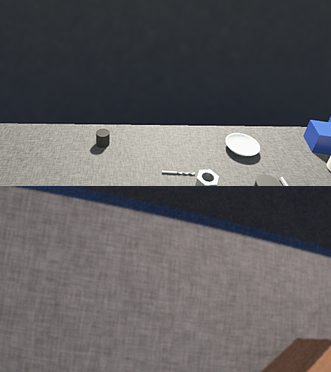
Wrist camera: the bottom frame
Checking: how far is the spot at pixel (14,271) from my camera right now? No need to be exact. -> Maybe 8 in.
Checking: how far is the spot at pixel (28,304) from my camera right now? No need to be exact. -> Maybe 8 in.
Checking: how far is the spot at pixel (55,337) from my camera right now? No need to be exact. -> Maybe 8 in.
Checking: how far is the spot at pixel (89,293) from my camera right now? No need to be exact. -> Maybe 8 in.
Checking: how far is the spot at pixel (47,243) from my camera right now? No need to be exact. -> Maybe 8 in.
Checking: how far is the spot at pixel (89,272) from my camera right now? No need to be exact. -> Maybe 8 in.
